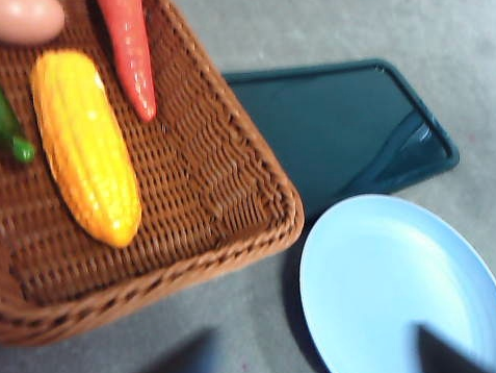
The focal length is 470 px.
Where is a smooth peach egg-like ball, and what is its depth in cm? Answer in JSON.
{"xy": [18, 11], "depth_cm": 32.5}
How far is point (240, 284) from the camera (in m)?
0.343
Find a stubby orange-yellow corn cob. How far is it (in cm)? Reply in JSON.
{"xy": [85, 147], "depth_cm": 28.0}
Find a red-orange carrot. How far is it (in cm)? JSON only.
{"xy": [127, 36], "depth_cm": 35.1}
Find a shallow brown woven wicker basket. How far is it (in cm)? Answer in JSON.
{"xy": [237, 195], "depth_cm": 34.0}
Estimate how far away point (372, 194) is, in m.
0.452
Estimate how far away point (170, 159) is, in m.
0.359
